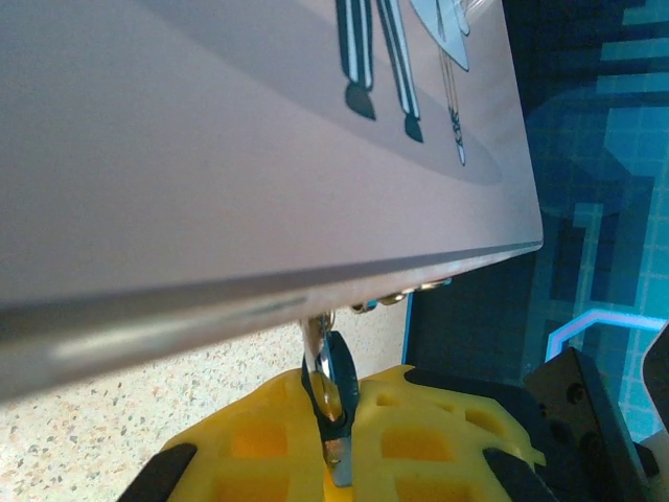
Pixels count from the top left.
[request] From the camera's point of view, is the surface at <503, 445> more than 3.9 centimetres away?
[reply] Yes
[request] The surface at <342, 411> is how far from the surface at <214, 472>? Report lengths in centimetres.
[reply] 2.7
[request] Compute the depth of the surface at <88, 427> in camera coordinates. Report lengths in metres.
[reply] 0.164
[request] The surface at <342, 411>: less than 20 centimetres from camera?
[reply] Yes
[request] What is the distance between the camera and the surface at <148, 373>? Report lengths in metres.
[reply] 0.189
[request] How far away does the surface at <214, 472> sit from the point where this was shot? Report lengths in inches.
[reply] 2.2
